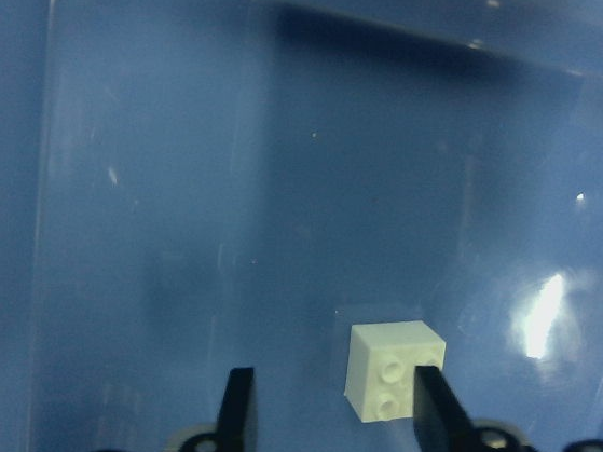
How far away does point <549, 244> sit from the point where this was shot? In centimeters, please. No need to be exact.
22 cm

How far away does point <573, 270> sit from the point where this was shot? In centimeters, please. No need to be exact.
23 cm

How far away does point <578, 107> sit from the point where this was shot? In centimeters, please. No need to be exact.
21 cm

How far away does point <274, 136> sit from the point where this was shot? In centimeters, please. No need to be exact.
17 cm

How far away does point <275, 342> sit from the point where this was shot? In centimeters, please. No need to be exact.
20 cm

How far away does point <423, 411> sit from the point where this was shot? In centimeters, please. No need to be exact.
14 cm

